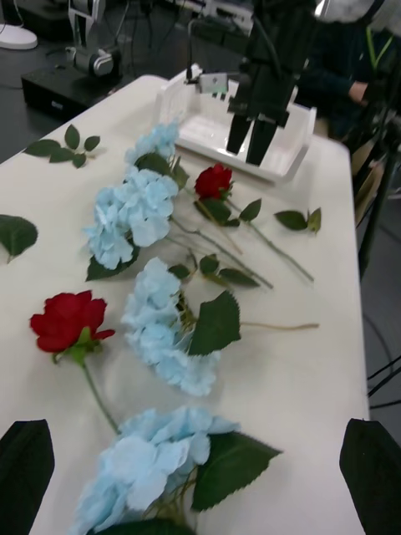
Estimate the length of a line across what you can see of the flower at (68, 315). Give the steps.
Real size ≈ 5.8 cm
Edge pixels: (62, 294), (76, 341)
Apparent size = √((76 - 62)² + (341 - 294)²) = 49 px
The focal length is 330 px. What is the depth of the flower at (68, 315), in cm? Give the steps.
Depth = focal length × real size / apparent size = 330 × 5.8 / 49 = 39.1 cm
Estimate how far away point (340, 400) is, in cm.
45.4
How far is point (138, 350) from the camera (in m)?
0.400
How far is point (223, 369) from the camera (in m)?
0.445
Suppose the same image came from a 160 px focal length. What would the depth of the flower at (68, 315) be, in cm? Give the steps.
Depth = focal length × real size / apparent size = 160 × 5.8 / 49 = 18.9 cm
